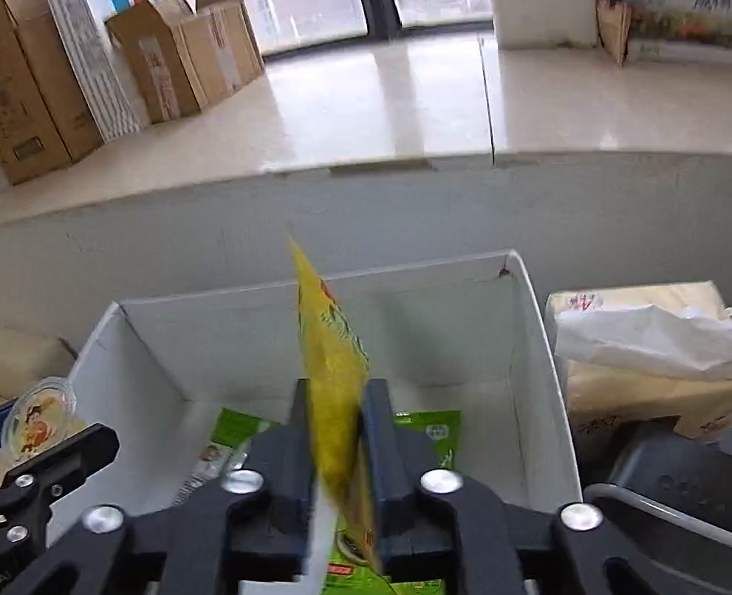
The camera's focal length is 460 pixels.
In terms of distance from the camera, does the point at 546,104 exceed the point at 74,67?
A. Yes B. No
B. No
Tell me how far into the scene the point at 1,311 sits, measured from the camera.
A. 73cm B. 128cm
A. 73cm
So which is further, the point at 686,440 or the point at 306,163?
A. the point at 306,163 B. the point at 686,440
A. the point at 306,163
Does the gap between the lens and the point at 159,391 exceed 20cm?
A. Yes B. No
A. Yes
Work out how far the point at 159,97 is from the camera's viewpoint.
A. 65cm B. 14cm C. 30cm D. 140cm
A. 65cm
Give the 3D distance separating the point at 1,311 and the point at 306,163.
A. 81cm B. 41cm
A. 81cm
